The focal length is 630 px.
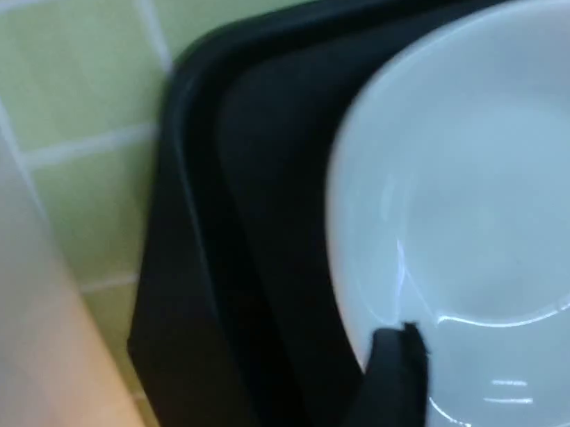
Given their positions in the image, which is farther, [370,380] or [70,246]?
[70,246]

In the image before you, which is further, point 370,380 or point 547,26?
point 547,26

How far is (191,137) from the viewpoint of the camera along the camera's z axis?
17.5 centimetres

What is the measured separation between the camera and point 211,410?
0.20m

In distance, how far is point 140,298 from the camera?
0.19 m

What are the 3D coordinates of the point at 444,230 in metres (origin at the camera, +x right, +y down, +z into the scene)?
(0.048, 0.005, 0.186)

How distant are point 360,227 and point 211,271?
0.156 ft

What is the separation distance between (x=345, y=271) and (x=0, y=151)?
9.8 cm

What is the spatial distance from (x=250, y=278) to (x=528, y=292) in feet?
0.29

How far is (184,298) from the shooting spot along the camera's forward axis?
0.621ft

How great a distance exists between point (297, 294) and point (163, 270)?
0.04 m

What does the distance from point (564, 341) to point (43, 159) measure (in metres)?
0.16

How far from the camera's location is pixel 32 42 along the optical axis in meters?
0.17

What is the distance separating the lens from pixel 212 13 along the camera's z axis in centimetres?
17.3

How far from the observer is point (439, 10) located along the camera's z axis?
176mm

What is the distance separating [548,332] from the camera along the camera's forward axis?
194mm

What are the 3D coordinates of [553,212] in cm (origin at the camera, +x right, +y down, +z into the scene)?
(8.3, 0.0, 18.8)

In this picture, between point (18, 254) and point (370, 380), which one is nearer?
point (370, 380)

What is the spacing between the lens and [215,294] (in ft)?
0.62

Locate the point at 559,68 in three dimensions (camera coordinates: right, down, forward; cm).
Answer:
(7.4, -3.9, 16.5)
